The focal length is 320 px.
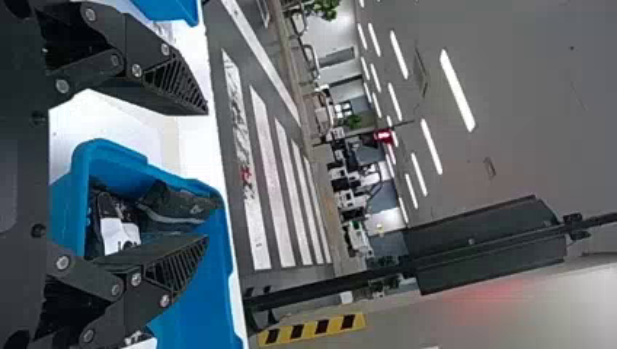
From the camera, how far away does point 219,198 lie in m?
0.45

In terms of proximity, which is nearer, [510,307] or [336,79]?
[510,307]

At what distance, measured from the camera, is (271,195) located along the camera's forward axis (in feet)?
11.58

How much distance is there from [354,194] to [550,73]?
640.9cm

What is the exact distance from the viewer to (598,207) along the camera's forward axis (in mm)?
2405

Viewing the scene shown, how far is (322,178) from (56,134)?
7.17 meters

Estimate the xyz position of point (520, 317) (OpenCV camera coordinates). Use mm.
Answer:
(1314, 922, 1991)

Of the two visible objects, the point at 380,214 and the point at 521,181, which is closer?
the point at 521,181

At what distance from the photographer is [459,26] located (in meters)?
3.95

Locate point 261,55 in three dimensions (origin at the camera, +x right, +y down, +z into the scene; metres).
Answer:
(-0.838, -1.881, 5.058)

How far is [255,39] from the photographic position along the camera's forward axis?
4976 mm

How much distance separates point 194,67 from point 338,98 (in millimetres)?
7748

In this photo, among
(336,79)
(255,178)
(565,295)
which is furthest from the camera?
(336,79)

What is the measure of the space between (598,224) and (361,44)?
7.16 m

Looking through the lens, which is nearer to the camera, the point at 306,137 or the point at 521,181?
the point at 521,181

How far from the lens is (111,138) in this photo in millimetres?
386

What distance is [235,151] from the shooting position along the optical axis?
9.360ft

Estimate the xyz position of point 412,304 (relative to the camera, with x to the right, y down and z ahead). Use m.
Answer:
(0.675, 0.899, 2.145)

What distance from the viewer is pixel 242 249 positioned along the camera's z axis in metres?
2.46

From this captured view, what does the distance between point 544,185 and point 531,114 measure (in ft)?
2.30

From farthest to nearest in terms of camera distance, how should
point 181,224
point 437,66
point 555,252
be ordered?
point 437,66 > point 555,252 > point 181,224

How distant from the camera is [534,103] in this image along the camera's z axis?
2875 mm

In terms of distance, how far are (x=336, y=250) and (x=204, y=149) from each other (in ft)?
21.55
